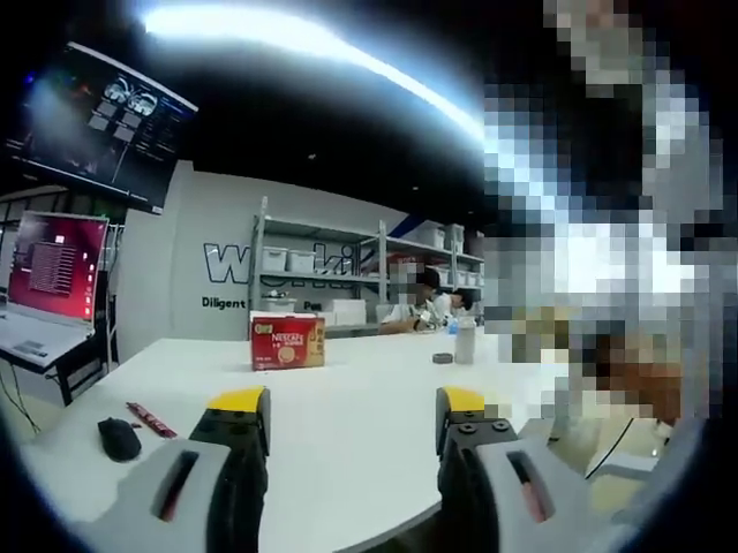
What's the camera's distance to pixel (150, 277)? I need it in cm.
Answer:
about 186.1 centimetres
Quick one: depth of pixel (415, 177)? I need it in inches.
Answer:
about 123.8 inches
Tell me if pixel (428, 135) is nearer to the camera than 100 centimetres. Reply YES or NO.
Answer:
NO
